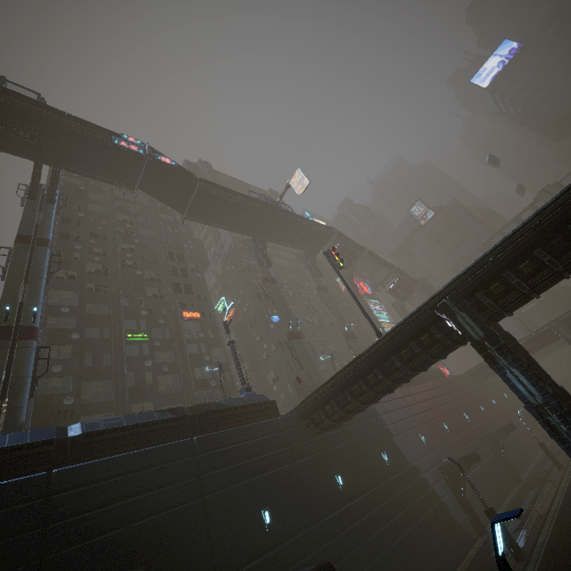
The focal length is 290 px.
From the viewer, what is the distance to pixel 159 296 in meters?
35.6

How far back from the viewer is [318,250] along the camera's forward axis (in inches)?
1916

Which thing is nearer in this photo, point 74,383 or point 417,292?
point 74,383

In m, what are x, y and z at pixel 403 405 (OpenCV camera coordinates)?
(11.73, 11.91, 28.33)

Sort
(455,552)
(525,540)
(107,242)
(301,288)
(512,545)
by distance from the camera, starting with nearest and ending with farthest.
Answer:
(512,545), (525,540), (455,552), (107,242), (301,288)

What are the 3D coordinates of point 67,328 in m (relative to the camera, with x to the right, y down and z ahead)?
(-19.39, 3.85, 25.38)

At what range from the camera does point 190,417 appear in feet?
54.3

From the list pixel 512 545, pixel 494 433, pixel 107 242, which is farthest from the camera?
pixel 107 242

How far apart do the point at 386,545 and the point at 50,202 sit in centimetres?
3782

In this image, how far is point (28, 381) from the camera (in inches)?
663

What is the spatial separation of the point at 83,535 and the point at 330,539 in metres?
12.4

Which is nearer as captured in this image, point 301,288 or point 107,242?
point 107,242

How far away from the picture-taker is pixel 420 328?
1470cm

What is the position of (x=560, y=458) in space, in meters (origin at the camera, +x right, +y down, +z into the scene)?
(30.29, 19.00, 31.42)

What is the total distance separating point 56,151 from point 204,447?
30.3 metres

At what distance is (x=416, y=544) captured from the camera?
60.8 ft

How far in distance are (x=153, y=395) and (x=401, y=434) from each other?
73.2 feet

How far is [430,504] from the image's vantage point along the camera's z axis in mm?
21500

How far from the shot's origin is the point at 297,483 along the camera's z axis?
1719 cm

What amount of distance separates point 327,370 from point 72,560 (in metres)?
36.0

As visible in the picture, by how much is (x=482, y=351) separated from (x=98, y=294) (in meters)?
34.4

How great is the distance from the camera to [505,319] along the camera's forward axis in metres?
60.5
